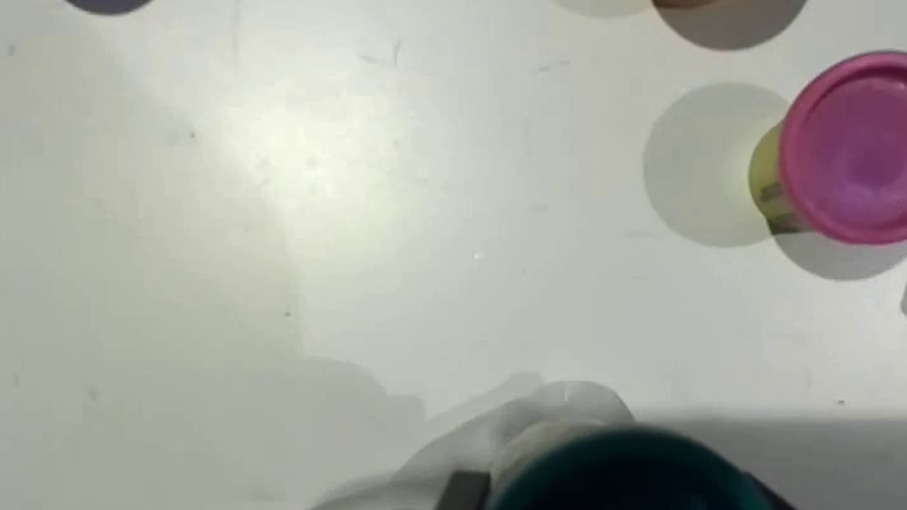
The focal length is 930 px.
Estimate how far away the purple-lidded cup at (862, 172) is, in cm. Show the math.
Real size ≈ 5.0 cm
Edge pixels: (850, 242), (884, 52)
Size in the image = √((884 - 850)² + (242 - 52)²) = 193 px
Depth = focal length · real size / size in the image = 930 · 5.0 / 193 = 24.1 cm
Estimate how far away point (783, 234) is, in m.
0.30
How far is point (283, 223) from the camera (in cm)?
31.0
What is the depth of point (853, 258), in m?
0.30
